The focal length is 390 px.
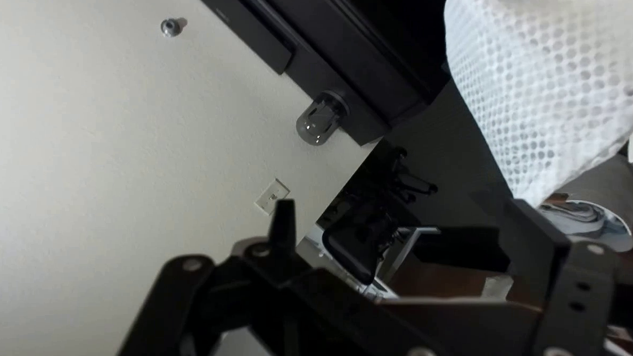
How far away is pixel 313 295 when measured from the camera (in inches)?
3.53

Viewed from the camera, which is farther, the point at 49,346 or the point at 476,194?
the point at 476,194

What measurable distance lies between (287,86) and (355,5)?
1.285ft

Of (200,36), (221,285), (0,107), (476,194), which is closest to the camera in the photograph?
(221,285)

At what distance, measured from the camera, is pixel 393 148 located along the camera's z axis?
251.4 cm

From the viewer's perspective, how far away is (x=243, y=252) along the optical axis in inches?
4.62

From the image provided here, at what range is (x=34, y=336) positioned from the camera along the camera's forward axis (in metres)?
1.02

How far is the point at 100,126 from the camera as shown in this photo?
1076 millimetres

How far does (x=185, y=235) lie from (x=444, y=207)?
1.95 m

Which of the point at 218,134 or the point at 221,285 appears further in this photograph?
the point at 218,134

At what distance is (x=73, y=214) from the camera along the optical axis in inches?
41.50

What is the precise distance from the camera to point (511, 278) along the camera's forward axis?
80.85 inches

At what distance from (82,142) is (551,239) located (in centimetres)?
117.4

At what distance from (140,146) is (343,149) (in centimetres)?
64.3

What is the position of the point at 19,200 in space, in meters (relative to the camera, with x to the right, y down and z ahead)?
(-0.750, 0.057, 1.012)

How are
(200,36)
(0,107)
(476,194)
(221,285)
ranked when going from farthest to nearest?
(476,194)
(200,36)
(0,107)
(221,285)

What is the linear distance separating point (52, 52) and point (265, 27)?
1.830 feet

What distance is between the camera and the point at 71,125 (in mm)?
1051

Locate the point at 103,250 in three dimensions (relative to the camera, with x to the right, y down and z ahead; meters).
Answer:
(-0.579, 0.197, 1.082)

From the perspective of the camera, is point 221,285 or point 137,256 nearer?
point 221,285

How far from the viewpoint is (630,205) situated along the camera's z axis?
1549 millimetres

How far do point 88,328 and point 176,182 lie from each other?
0.45 metres

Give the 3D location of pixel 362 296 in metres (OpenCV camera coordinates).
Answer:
(0.011, 0.028, 0.090)
